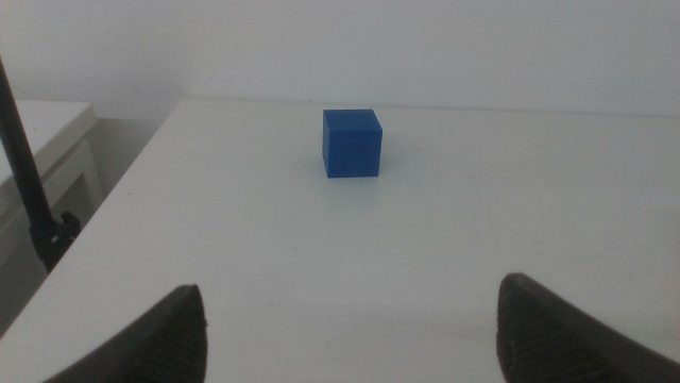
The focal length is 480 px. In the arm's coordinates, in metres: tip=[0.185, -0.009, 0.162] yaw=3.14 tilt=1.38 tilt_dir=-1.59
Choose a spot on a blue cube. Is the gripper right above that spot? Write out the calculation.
Blue cube: at (352, 145)
Spot straight below the gripper: below the picture
Gap right in the picture ~ 0.015 m
Gap up in the picture ~ 0.322 m
Picture right, in the arm's axes = (cos(yaw), sin(yaw)) = (cos(3.14), sin(3.14)) = (-1.000, 0.002)
Picture up, in the arm's axes = (-sin(yaw), cos(yaw)) = (-0.002, -1.000)
Move = gap right * picture right + gap up * picture up = 0.015 * (-1.000, 0.002) + 0.322 * (-0.002, -1.000) = (-0.016, -0.322) m
New position = tip + move = (0.185, -0.009) + (-0.016, -0.322) = (0.169, -0.331) m
Distance to move = sqrt((-0.016)**2 + (-0.322)**2) = 0.322 m
Lined up (within 0.02 m)? 0.322 >= 0.02, so no
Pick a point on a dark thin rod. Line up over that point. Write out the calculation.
Dark thin rod: at (26, 169)
Spot straight below the gripper: below the picture
Gap right in the picture ~ -0.276 m
Gap up in the picture ~ 0.296 m
Picture right, in the arm's axes = (cos(yaw), sin(yaw)) = (cos(3.14), sin(3.14)) = (-1.000, 0.002)
Picture up, in the arm's axes = (-sin(yaw), cos(yaw)) = (-0.002, -1.000)
Move = gap right * picture right + gap up * picture up = -0.276 * (-1.000, 0.002) + 0.296 * (-0.002, -1.000) = (0.275, -0.297) m
New position = tip + move = (0.185, -0.009) + (0.275, -0.297) = (0.460, -0.306) m
Distance to move = sqrt(0.275**2 + (-0.297)**2) = 0.405 m
Already lined up (within 0.02 m)? 0.405 >= 0.02, so no
